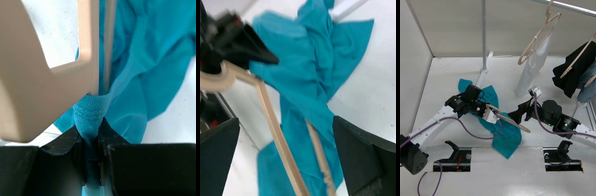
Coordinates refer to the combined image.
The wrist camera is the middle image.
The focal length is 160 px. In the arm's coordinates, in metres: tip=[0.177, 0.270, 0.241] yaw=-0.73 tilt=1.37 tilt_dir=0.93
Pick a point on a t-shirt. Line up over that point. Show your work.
T-shirt: pixel (307, 77)
Spot straight below the gripper: (331, 151)
Offset right in the image ~ -0.022 m
Offset up in the image ~ 0.141 m
Image right, in the arm's axes = (cos(yaw), sin(yaw)) = (cos(-0.73), sin(-0.73)) = (0.745, -0.667)
Image up, in the arm's axes = (-sin(yaw), cos(yaw)) = (0.667, 0.745)
Move = offset right * image right + offset up * image up = -0.022 * (0.745, -0.667) + 0.141 * (0.667, 0.745) = (0.078, 0.120) m
Goal = tip + move = (0.177, 0.270) + (0.078, 0.120) = (0.255, 0.390) m
Length of the move = sqrt(0.078**2 + 0.120**2) = 0.143 m
Already lined up (within 0.02 m)? 0.143 >= 0.02, so no
